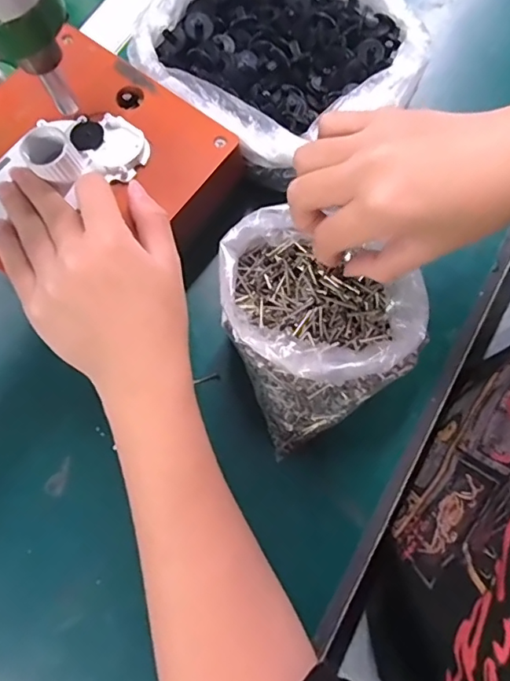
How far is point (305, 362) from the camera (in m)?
0.277
